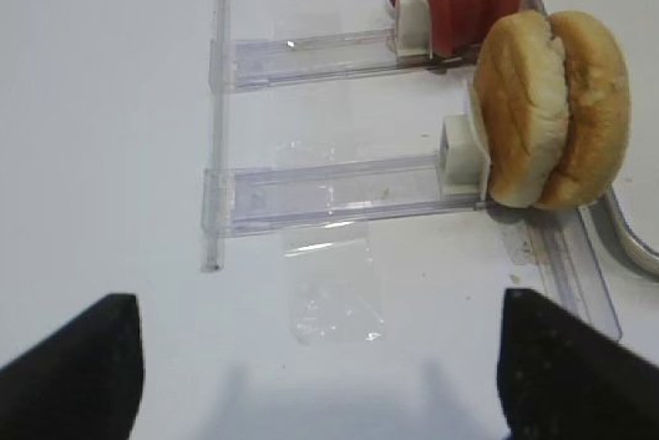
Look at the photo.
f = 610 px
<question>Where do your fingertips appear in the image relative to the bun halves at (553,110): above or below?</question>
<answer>below</answer>
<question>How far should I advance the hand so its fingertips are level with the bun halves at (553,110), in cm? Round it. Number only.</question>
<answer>14</answer>
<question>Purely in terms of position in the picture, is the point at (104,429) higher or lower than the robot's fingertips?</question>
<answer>lower</answer>
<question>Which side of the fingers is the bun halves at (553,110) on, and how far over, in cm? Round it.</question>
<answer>right: 9</answer>
